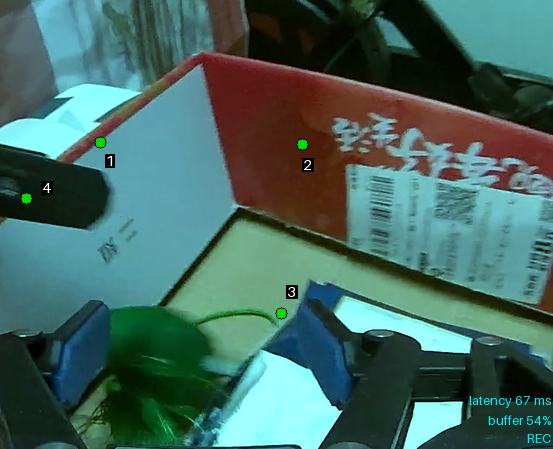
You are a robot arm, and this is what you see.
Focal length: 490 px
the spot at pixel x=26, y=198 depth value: 11.5 cm.
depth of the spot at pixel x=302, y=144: 29.3 cm.
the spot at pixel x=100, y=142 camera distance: 23.1 cm.
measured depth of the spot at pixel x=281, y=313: 30.1 cm.
